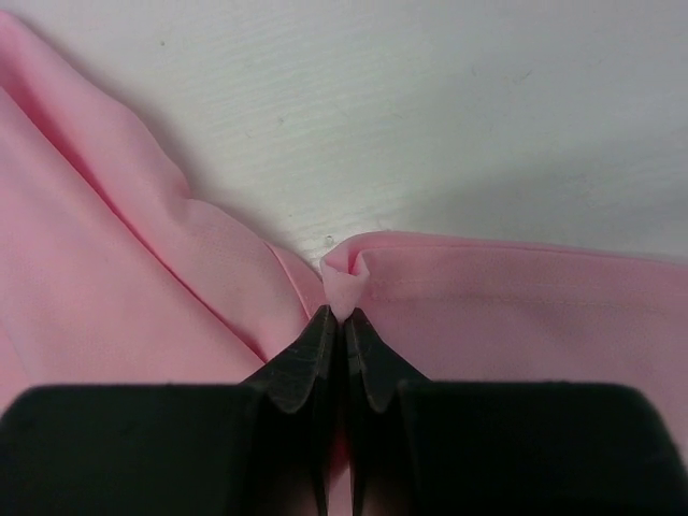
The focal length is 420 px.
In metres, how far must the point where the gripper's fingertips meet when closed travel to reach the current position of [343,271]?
0.020

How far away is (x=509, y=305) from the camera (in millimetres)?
153

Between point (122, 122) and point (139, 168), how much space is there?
23 mm

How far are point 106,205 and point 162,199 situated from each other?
29mm

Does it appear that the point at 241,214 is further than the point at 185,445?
Yes

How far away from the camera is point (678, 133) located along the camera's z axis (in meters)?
0.147

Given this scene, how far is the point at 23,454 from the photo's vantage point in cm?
3.0

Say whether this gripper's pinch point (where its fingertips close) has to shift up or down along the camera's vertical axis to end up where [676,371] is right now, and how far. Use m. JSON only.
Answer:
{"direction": "down", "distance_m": 0.020}

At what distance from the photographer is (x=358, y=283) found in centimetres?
16.0

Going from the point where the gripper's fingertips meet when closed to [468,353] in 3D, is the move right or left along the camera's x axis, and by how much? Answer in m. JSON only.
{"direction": "right", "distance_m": 0.049}

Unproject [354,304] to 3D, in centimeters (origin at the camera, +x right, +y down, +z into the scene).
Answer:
(0.5, 1.8, 15.9)

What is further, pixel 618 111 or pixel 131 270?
pixel 131 270

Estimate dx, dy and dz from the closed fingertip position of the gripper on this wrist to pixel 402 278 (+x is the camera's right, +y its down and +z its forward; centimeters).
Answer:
(2.6, -1.0, 1.1)

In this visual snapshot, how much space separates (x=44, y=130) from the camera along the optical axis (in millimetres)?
194

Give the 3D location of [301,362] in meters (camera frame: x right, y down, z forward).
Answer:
(-0.009, 0.023, 0.091)

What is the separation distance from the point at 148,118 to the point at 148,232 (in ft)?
0.172

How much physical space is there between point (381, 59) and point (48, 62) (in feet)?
0.501

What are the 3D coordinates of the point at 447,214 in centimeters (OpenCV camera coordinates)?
(4.1, -1.6, 16.3)

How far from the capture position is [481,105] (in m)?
0.161

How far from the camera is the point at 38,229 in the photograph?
187mm

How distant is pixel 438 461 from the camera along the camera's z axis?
29 mm

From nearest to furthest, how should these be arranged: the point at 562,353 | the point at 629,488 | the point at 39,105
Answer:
the point at 629,488 < the point at 562,353 < the point at 39,105

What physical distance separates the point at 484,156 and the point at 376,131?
43 millimetres

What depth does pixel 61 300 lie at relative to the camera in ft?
0.609

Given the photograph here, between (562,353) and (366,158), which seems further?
(366,158)

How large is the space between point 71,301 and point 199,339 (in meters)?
0.063

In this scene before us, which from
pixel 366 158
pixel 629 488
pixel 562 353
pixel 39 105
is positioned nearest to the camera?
pixel 629 488
